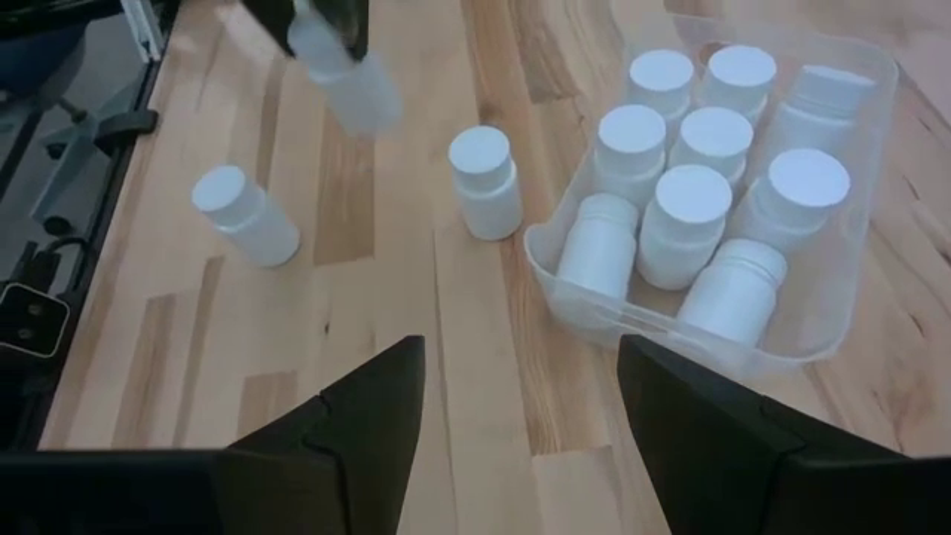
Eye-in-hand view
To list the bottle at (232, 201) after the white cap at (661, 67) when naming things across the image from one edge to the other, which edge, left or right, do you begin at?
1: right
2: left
1: right
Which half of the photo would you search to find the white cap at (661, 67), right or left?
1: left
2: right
2: right
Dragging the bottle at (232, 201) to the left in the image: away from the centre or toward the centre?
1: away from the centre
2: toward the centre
1: away from the centre
